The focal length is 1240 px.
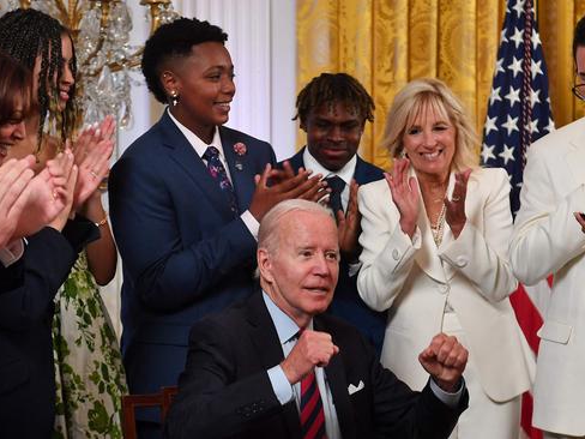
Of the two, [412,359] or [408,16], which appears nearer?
[412,359]

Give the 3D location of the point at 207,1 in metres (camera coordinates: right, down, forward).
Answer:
(-0.40, -1.02, 5.86)

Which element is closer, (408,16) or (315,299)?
(315,299)

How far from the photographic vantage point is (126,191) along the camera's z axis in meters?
3.76

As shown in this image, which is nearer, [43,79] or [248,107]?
[43,79]

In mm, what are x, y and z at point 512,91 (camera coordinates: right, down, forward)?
(1061, -616, 5967)

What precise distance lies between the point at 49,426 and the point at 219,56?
1523 millimetres

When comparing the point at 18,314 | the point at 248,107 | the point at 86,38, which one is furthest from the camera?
the point at 248,107

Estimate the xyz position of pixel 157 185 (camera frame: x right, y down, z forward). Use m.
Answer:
(-0.41, -0.10, 3.76)

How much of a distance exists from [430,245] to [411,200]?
7.6 inches

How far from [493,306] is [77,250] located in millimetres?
1491

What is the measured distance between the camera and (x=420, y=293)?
399cm

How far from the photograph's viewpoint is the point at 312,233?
3.03m

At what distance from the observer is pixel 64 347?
3.53 m

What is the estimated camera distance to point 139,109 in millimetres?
5703

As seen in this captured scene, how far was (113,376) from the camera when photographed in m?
3.63

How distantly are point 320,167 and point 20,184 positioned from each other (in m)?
2.10

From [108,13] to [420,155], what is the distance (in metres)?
1.38

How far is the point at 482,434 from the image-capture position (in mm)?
3900

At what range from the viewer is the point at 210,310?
374cm

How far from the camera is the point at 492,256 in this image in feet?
13.0

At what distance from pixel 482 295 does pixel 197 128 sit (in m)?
1.06

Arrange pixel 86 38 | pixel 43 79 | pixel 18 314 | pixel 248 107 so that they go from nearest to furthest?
pixel 18 314, pixel 43 79, pixel 86 38, pixel 248 107
